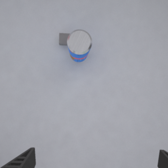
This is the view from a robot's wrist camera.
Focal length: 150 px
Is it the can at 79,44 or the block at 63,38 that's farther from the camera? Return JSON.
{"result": "block"}
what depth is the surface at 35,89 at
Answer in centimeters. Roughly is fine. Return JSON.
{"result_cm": 44}
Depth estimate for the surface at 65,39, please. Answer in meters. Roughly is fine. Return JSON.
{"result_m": 0.42}
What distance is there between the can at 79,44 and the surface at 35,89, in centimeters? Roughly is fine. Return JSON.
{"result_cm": 21}
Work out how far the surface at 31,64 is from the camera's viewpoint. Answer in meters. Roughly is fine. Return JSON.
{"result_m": 0.43}
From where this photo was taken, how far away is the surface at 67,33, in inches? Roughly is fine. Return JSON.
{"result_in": 16}
